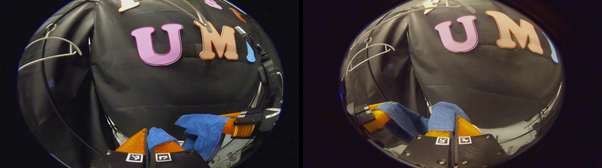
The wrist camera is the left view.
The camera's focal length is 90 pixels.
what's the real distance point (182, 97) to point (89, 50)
783 millimetres or so.
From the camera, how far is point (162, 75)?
It's 522 millimetres away.
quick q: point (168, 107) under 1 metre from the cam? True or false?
true
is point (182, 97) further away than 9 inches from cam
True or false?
true
